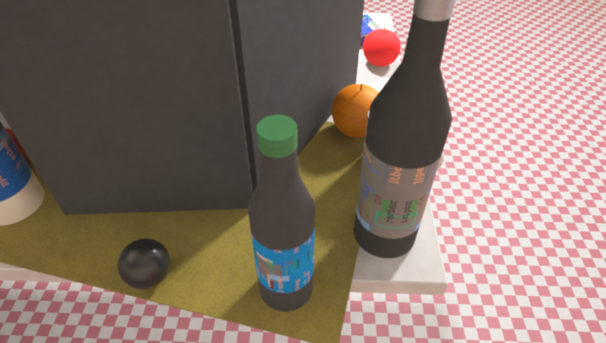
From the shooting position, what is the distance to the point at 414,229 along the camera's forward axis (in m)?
0.49

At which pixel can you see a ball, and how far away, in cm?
(143, 264), 45.5 cm

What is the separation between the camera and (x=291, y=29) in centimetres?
48.7

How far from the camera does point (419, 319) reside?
1.35m

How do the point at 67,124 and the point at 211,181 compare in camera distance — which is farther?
the point at 211,181

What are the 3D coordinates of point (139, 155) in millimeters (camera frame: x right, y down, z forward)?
(-182, -18, 491)

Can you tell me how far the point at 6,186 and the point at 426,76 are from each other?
48.9 centimetres

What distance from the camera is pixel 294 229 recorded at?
0.37 m

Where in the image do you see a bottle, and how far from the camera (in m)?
(281, 219), 0.364 m

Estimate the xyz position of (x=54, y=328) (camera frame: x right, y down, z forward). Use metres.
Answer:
(-0.751, 0.474, 1.331)

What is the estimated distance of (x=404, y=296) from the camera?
1.40 metres

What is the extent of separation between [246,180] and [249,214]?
0.486 ft

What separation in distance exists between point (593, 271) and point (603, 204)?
0.33 metres

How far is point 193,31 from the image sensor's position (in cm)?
38.8

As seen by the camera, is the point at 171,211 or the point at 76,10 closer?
the point at 76,10

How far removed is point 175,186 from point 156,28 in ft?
0.68

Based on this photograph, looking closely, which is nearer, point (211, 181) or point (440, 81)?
point (440, 81)

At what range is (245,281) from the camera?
496 mm

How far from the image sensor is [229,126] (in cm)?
46.7
